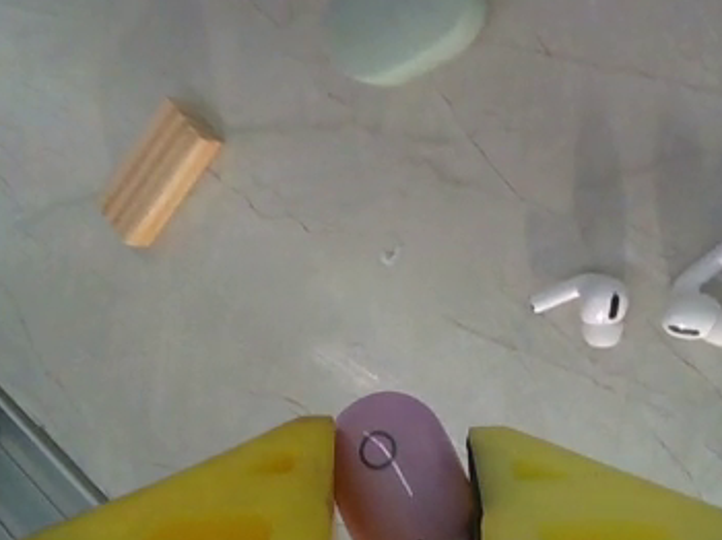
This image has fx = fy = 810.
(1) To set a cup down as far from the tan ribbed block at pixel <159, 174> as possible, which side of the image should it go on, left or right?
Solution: right
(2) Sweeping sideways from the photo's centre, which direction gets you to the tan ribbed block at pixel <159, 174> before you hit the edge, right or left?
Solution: left
